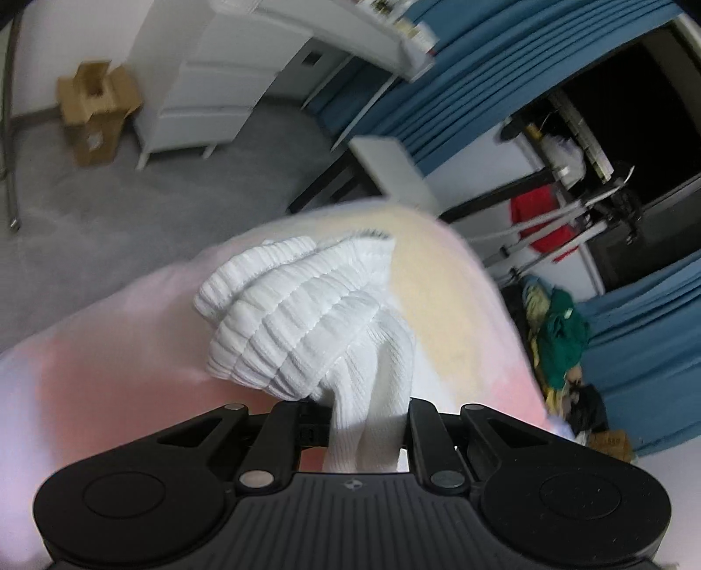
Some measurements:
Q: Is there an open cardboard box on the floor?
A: Yes, an open cardboard box sits on the floor.
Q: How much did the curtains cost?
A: Can't tell from the photo
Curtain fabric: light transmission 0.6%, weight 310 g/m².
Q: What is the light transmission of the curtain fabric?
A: 0.6%
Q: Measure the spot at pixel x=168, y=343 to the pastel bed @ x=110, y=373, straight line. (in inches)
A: approx. 2.1 inches
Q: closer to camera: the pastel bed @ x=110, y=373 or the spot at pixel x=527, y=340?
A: the pastel bed @ x=110, y=373
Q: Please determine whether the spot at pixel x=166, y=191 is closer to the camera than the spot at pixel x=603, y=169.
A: yep
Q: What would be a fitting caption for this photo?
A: Gripper holding white ribbed fabric
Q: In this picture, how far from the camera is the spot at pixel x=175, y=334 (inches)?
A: approx. 9.0 inches
